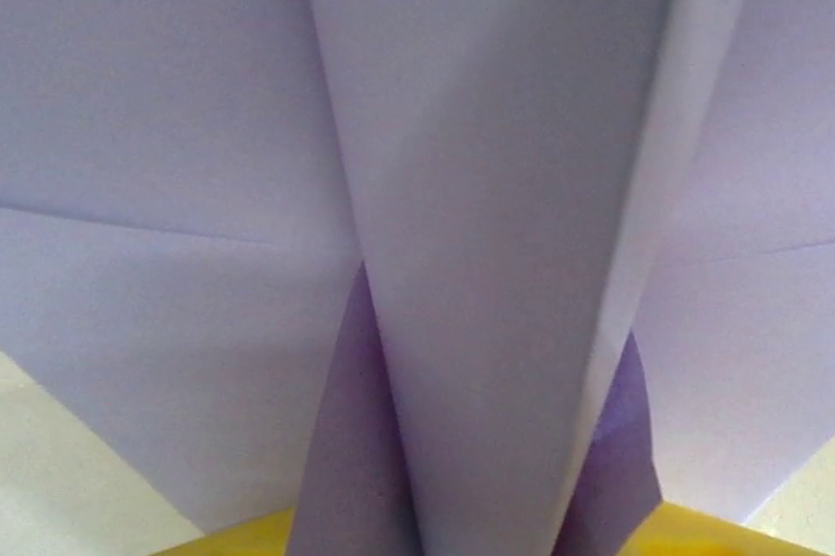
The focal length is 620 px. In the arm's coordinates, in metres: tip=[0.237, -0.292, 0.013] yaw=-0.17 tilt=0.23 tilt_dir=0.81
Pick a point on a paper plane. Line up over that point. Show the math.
Paper plane: pixel (479, 297)
Spot straight below the gripper: (474, 508)
Error right in the image: about -0.002 m
Error up in the image: about 0.041 m
Image right, in the arm's axes = (cos(yaw), sin(yaw)) = (cos(-0.17), sin(-0.17)) = (0.986, -0.169)
Image up, in the arm's axes = (-sin(yaw), cos(yaw)) = (0.169, 0.986)
Move = error right * image right + error up * image up = -0.002 * (0.986, -0.169) + 0.041 * (0.169, 0.986) = (0.005, 0.041) m
Goal = tip + move = (0.237, -0.292) + (0.005, 0.041) = (0.242, -0.251) m
Distance to move = sqrt(0.005^2 + 0.041^2) = 0.041 m
Lined up before the move (within 0.02 m)? 0.041 >= 0.02, so no
